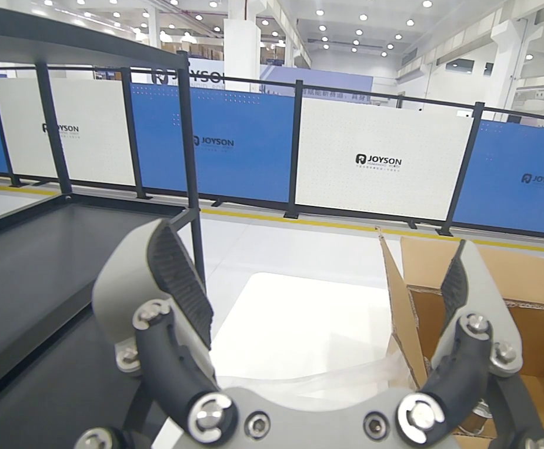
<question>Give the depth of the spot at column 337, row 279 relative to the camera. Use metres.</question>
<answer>The depth is 1.770 metres.</answer>
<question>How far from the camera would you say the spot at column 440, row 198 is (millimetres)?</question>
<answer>Its depth is about 2353 millimetres.</answer>
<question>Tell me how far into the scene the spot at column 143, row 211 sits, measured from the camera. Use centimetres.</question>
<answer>It's 75.3 centimetres away.</answer>
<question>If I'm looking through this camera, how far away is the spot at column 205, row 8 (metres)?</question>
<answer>4.698 metres.</answer>
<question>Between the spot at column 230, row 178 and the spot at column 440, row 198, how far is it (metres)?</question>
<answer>Just about 1.963 metres.</answer>
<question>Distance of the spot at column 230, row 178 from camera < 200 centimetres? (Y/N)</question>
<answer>N.</answer>
